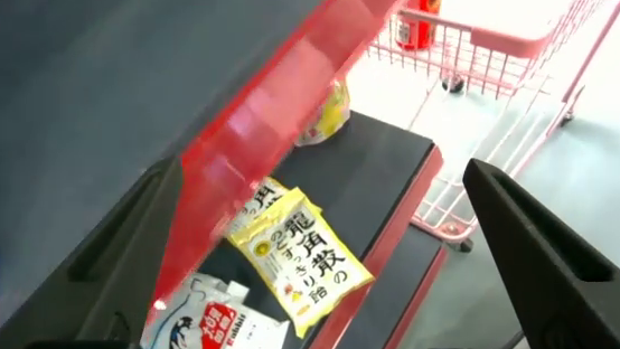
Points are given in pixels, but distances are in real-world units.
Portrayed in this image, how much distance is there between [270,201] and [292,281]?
142 mm

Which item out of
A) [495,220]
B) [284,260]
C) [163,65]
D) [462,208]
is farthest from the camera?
[462,208]

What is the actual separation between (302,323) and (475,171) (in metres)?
0.427

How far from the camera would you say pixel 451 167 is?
3.881ft

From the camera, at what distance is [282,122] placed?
184 mm

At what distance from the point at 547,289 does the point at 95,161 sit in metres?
0.174

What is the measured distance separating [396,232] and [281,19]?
1.493 ft

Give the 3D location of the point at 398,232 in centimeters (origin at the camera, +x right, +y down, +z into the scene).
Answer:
(14.1, 9.3, 58.5)

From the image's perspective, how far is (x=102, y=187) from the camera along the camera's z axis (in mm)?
152

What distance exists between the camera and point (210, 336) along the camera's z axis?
483 mm

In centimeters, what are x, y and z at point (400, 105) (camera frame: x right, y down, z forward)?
(32.0, -24.5, 132.6)

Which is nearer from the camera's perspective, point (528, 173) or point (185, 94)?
point (185, 94)

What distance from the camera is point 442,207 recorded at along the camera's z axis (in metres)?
1.083

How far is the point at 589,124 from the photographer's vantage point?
119.3cm

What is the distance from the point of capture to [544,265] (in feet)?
0.283

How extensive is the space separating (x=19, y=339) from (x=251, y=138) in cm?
12.3

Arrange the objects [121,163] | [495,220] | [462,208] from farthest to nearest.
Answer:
[462,208] → [121,163] → [495,220]

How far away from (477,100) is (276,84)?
4.246 ft

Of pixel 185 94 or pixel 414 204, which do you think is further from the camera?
pixel 414 204

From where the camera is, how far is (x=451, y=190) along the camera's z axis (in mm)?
1123

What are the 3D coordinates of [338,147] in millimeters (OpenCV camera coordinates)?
(50, -48, 662)

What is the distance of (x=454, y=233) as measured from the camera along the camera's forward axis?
946 millimetres

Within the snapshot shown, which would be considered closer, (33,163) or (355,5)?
(33,163)
